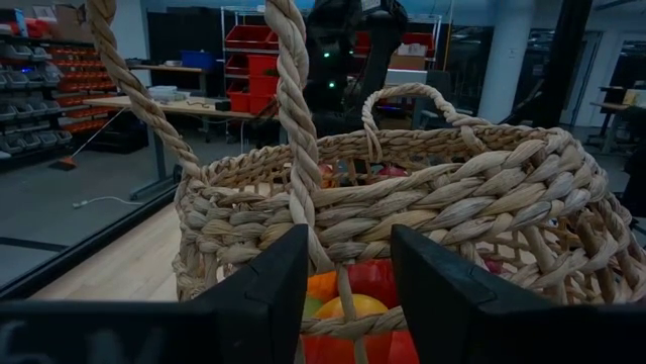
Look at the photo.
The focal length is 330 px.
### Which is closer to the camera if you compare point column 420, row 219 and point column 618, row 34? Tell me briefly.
Closer: point column 420, row 219

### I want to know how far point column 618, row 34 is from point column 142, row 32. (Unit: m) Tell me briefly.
6.23 m or so.

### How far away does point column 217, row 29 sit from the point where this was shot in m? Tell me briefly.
That's 4.20 m.

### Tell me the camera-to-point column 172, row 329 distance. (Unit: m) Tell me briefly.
It's 0.03 m away.

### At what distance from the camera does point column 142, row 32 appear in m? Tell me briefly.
Around 4.36 m.

